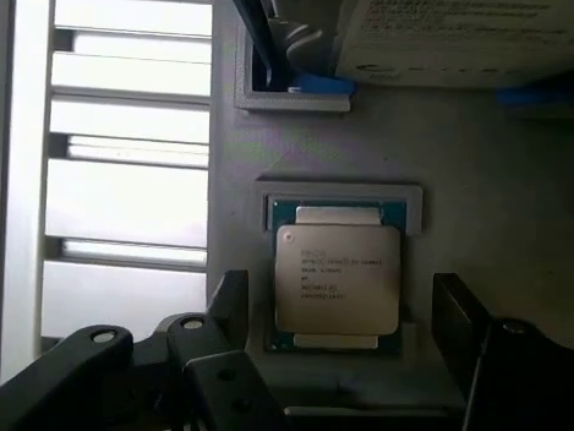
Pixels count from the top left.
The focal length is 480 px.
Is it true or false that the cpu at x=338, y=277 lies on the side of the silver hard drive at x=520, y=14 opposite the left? false
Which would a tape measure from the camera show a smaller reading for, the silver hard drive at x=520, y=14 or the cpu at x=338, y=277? the silver hard drive
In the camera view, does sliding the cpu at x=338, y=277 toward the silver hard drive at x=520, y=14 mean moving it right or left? right
